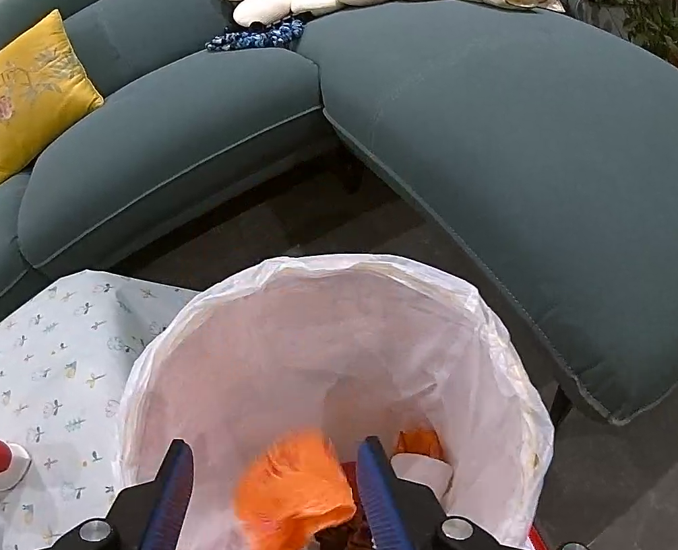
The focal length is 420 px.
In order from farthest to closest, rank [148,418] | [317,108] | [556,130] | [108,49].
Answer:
[108,49] → [317,108] → [556,130] → [148,418]

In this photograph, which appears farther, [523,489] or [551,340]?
[551,340]

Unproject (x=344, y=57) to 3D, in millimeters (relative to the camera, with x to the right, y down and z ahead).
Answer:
(25, -418, 724)

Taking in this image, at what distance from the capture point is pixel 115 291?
0.370 metres

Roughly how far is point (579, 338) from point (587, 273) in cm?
6.3

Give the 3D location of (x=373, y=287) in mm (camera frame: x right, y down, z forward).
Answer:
(24, 8, 289)

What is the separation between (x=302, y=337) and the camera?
13.06 inches

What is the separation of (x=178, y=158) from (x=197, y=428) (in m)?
0.590

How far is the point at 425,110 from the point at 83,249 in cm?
66.7

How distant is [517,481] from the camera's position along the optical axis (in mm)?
181

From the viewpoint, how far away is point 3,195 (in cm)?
78.4

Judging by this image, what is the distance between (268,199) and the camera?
1.121 meters

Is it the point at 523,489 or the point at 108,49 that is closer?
the point at 523,489

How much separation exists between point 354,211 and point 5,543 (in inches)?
37.77

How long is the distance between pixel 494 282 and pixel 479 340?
242mm

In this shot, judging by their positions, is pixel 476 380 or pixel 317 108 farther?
pixel 317 108

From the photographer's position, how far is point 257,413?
0.352 m

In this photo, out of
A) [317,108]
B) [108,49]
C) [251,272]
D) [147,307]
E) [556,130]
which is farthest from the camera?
[108,49]

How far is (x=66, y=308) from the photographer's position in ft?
1.182

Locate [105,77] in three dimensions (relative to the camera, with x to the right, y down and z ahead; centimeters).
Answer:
(-62.3, -59.7, 96.1)

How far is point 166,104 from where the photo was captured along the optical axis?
2.495 feet

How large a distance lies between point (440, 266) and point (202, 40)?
0.900m

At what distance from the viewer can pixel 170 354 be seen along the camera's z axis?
0.858 feet
